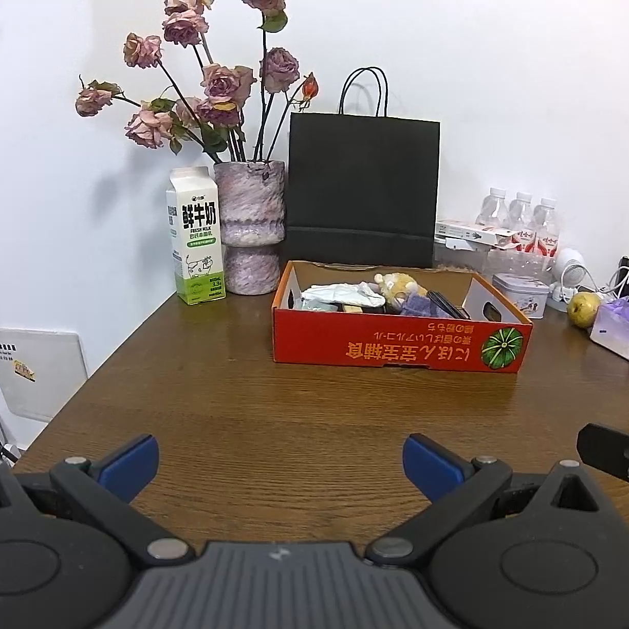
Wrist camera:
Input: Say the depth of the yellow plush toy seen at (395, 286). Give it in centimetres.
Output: 50.8cm
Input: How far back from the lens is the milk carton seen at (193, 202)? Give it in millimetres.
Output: 581mm
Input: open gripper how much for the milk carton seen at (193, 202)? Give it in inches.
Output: 3.2in
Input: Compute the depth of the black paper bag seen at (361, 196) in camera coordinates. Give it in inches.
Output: 23.3in
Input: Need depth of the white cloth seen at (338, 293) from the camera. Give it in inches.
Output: 19.9in
